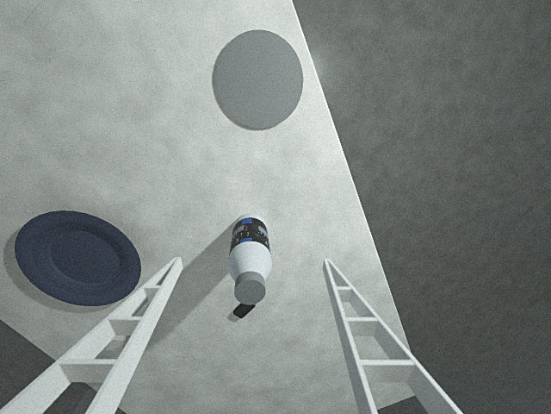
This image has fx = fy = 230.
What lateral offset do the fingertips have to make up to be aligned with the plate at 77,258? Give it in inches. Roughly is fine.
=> Left by 11 in
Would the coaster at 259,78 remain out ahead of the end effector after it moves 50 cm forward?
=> No
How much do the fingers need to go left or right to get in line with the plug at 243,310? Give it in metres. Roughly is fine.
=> Left by 0.04 m
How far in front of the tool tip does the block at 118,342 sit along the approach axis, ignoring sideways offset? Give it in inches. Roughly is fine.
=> 5 in
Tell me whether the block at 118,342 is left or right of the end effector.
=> Left
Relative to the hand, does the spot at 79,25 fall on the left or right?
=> Left
